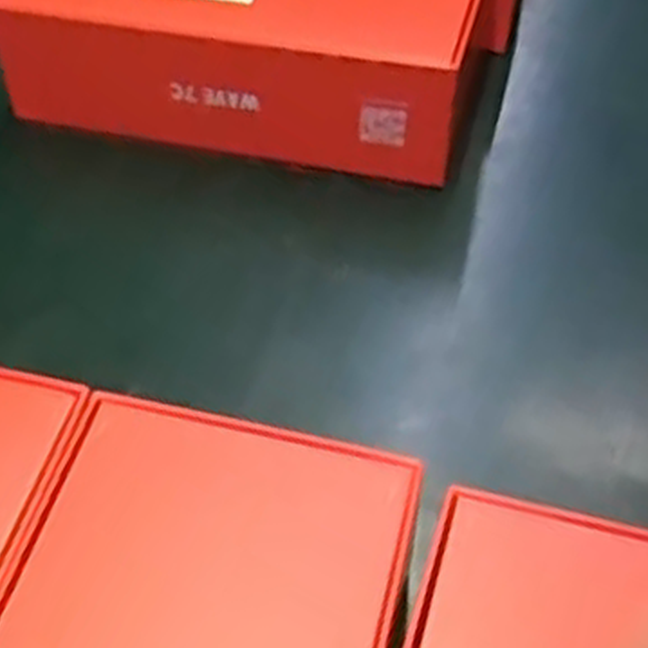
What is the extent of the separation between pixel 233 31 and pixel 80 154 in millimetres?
85

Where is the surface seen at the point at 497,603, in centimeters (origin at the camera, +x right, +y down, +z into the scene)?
(3.9, 6.4, 25.9)

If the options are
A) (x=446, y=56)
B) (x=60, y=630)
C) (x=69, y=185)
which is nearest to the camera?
(x=60, y=630)

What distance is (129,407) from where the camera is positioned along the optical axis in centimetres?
29.9

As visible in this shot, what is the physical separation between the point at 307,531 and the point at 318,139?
0.627 feet

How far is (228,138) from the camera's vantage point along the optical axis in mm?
442

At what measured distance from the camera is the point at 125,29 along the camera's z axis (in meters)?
0.420

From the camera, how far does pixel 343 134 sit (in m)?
0.428

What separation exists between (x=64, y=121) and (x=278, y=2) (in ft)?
0.333

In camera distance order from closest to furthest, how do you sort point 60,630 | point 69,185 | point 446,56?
1. point 60,630
2. point 446,56
3. point 69,185

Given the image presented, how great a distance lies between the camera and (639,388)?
1.307 ft

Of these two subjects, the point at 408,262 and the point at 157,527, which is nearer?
the point at 157,527

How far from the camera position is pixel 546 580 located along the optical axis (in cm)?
26.3

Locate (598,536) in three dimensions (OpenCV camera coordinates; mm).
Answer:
(64, 50, 271)

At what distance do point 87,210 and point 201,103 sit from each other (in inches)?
2.37

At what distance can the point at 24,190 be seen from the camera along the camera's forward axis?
0.442 metres

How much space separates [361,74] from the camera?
408mm

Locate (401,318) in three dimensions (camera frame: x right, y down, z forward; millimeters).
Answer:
(28, -2, 412)

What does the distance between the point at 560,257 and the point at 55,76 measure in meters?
0.207

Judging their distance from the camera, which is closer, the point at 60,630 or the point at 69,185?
the point at 60,630

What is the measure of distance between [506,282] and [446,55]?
0.086m

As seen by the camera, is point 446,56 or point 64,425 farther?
point 446,56

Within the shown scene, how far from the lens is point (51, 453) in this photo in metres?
0.293
